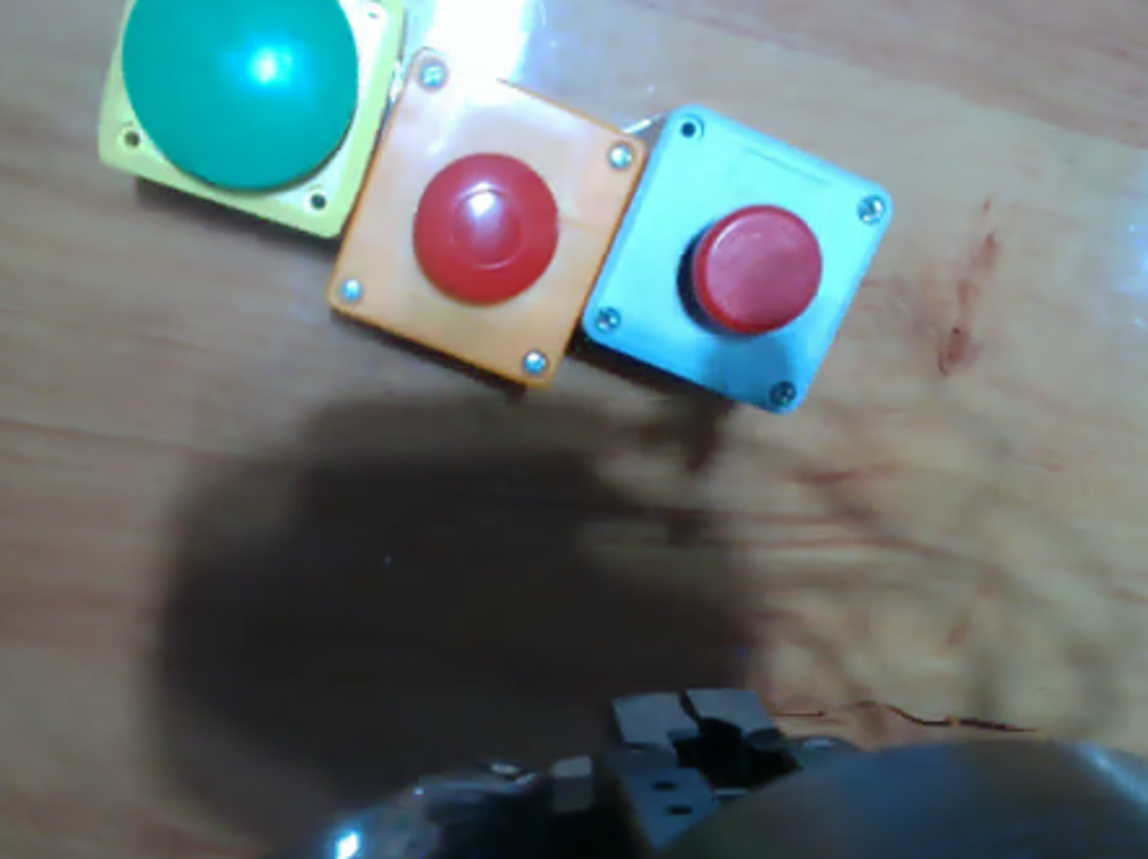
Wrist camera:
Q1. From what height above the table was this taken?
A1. The camera is at 41.9 centimeters.

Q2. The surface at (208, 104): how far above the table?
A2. It's 8.7 centimeters up.

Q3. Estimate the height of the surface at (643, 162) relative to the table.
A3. It's 6.1 centimeters up.

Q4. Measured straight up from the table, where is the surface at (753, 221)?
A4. Its height is 8.8 centimeters.

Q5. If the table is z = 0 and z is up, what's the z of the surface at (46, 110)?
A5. It's 0.0 centimeters up.

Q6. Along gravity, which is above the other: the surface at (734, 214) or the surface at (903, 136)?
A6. It's the surface at (734, 214).

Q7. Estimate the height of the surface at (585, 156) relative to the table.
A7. Its height is 6.2 centimeters.

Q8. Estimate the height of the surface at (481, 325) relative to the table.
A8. Its height is 6.6 centimeters.

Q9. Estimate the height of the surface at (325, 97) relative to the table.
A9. It's 8.6 centimeters up.

